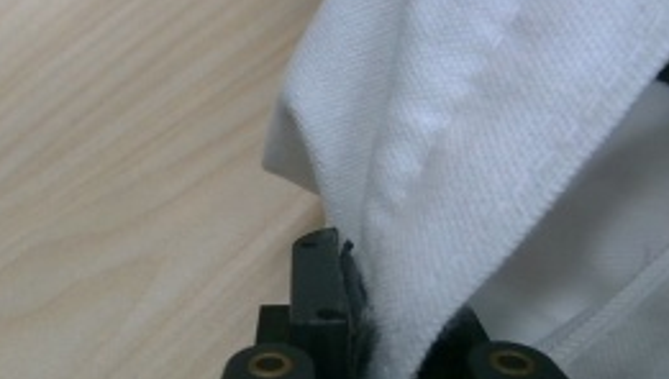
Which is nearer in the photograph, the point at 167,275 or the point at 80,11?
the point at 167,275

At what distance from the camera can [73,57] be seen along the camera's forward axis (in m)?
0.190

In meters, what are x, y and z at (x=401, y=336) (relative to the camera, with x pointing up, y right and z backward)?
(-0.022, 0.010, -0.082)

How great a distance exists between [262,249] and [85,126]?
0.237 feet

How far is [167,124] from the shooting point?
18.2 cm

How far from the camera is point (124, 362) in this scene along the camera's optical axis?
157 mm

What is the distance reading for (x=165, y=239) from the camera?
0.169 m

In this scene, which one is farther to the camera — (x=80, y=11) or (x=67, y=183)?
(x=80, y=11)

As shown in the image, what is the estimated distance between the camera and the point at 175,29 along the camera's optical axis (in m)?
0.194

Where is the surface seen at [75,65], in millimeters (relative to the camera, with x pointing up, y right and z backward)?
(42, -88, -189)

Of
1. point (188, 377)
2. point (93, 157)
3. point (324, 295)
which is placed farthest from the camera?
point (93, 157)

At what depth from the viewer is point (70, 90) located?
186 mm

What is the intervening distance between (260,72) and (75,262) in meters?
0.085

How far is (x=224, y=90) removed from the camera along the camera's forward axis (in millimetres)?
187

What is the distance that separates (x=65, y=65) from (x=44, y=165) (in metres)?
0.036

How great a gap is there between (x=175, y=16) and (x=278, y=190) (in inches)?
2.90

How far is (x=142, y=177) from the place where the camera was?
17.6cm

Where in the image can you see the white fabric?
[439,160]
